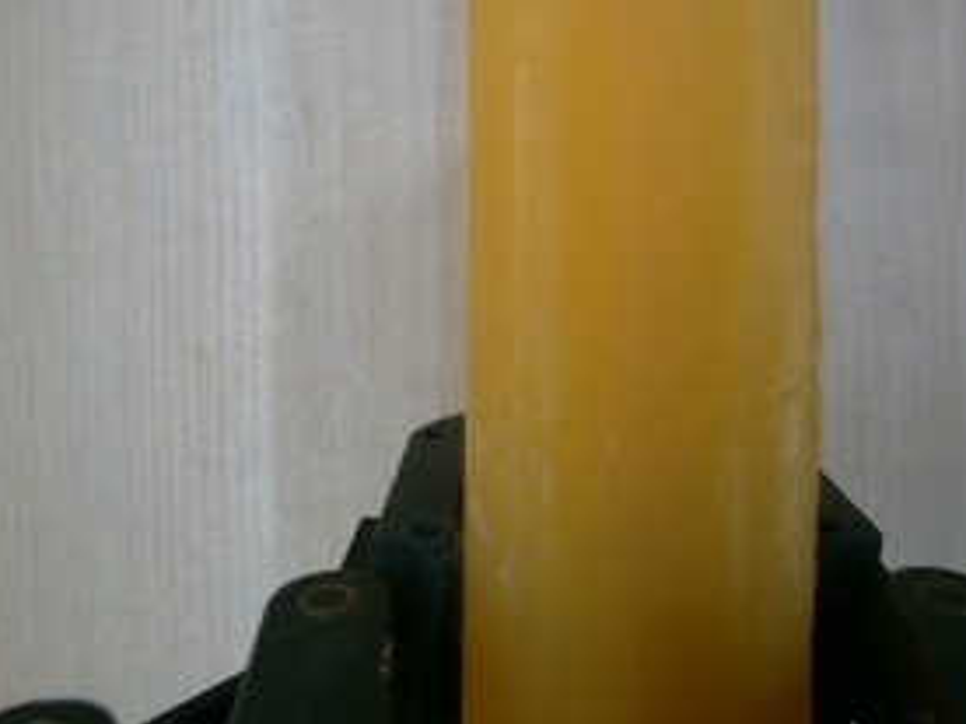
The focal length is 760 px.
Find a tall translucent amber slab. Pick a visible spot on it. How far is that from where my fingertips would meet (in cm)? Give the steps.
Where the fingertips would meet: at (593, 470), depth ≈ 11.4 cm
Tall translucent amber slab: at (645, 99), depth ≈ 6.4 cm
Forward = object depth − fingertip depth = 6.4 − 11.4 = -5.0 cm
Right of the fingertips ≈ 0.0 cm
Down from the fingertips ≈ -3.4 cm
Distance = √(forward² + right² + down²) = √((-5.0)² + 0.0² + (-3.4)²) = 6.0 cm
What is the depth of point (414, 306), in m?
0.13
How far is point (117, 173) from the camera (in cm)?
13.2
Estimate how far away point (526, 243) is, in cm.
6.6
